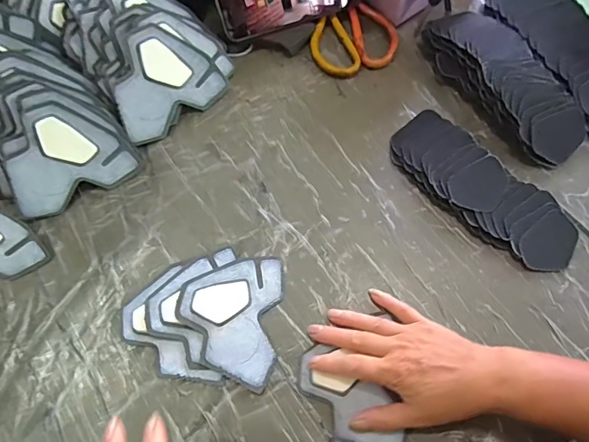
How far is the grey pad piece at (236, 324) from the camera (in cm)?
41.9
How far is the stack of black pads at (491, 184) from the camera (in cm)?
45.8
